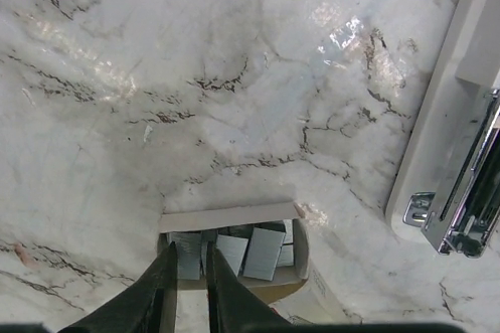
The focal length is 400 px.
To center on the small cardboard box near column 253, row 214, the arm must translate right.
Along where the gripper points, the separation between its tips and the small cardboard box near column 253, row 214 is 0.016 meters.
